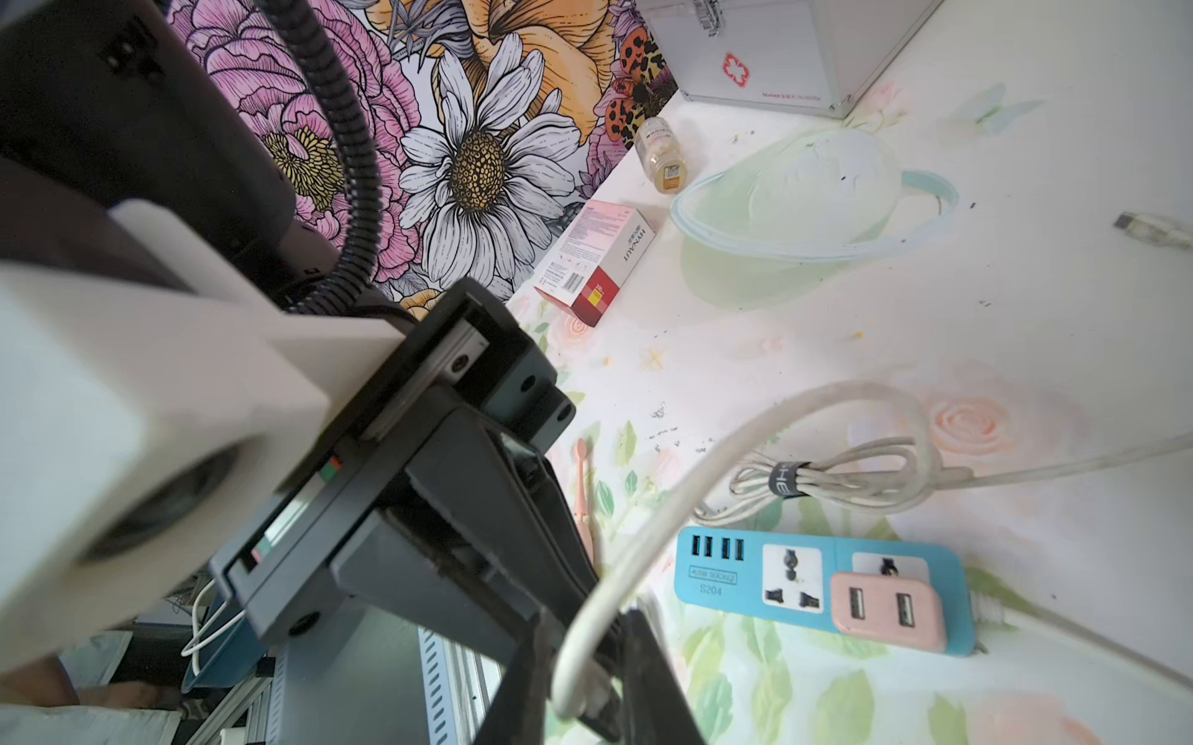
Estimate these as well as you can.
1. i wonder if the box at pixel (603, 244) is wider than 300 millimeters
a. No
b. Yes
a
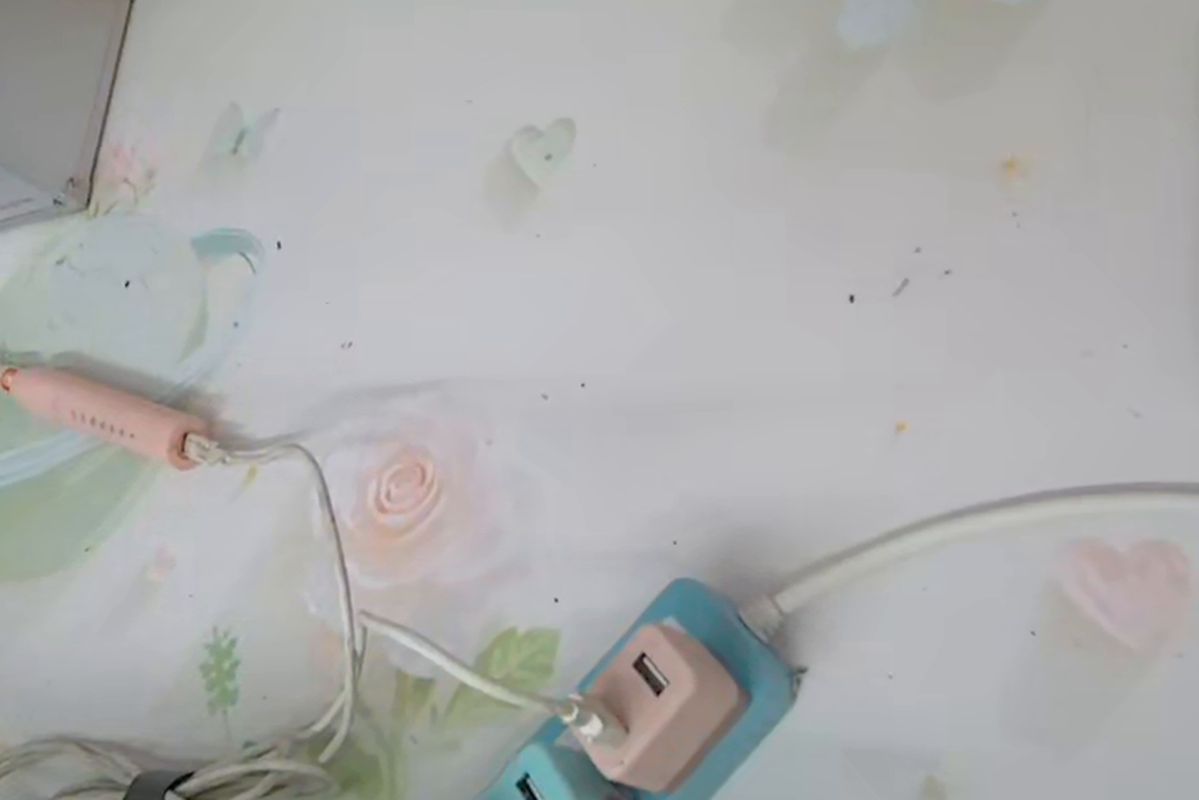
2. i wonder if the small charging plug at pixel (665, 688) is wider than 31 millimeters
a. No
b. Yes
b
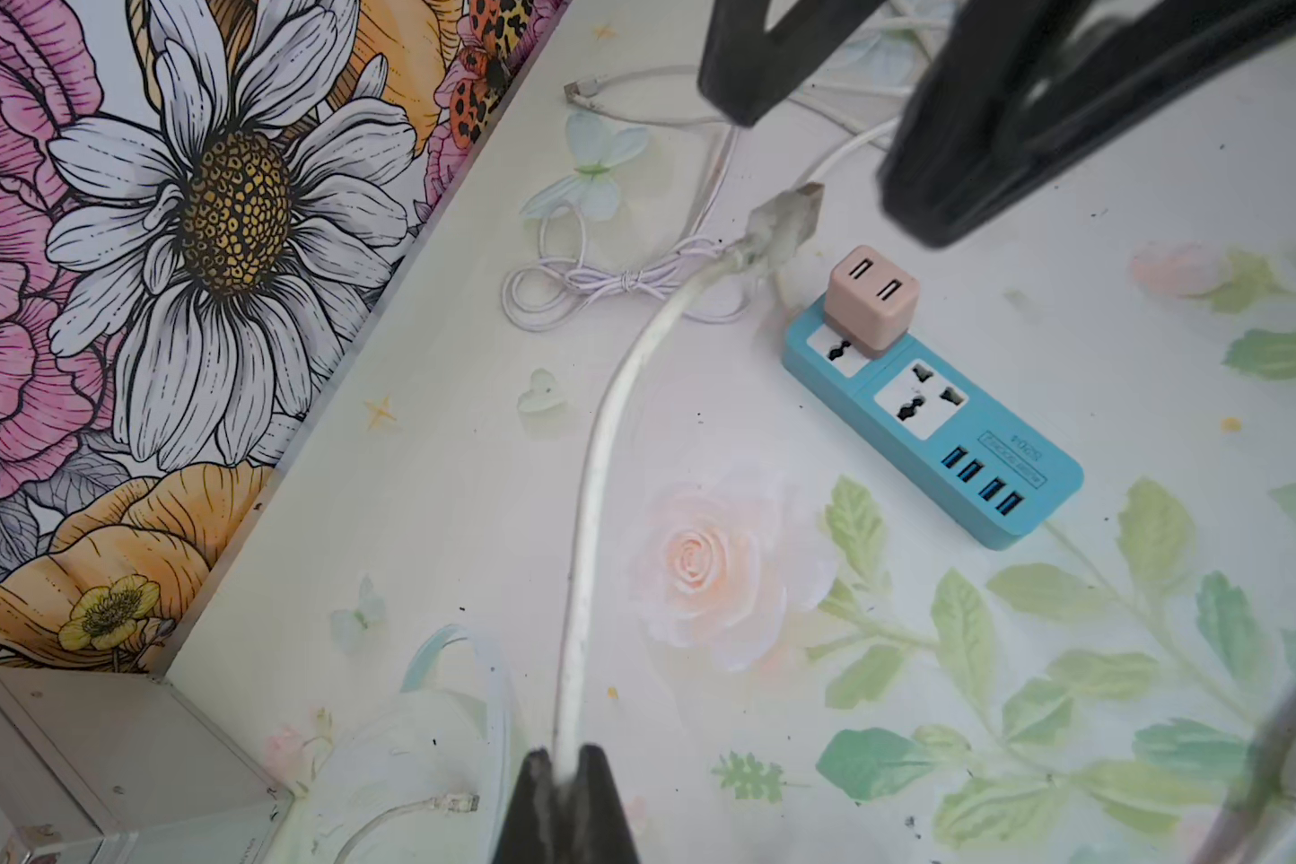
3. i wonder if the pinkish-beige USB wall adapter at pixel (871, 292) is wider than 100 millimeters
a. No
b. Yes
a
